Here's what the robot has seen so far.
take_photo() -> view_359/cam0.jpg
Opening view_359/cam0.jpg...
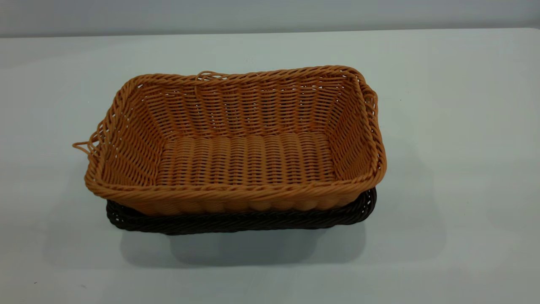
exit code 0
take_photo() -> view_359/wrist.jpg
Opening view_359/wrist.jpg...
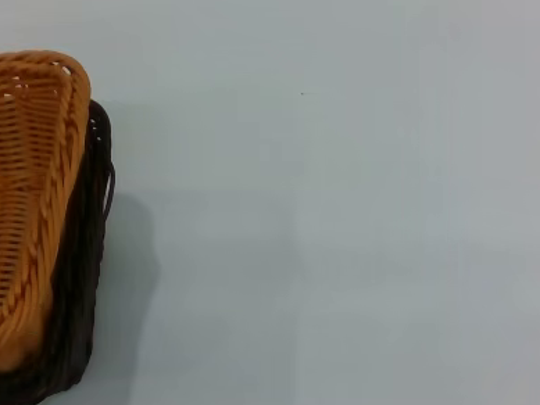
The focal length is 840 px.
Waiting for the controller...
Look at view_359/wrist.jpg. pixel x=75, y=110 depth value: 48.2 cm
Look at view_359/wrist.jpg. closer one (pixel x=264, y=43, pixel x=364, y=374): pixel x=364, y=374
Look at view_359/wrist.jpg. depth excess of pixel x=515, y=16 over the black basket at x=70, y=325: 18.9 cm
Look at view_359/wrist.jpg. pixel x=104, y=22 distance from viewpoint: 67.2 cm
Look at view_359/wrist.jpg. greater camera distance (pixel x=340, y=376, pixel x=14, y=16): pixel x=14, y=16
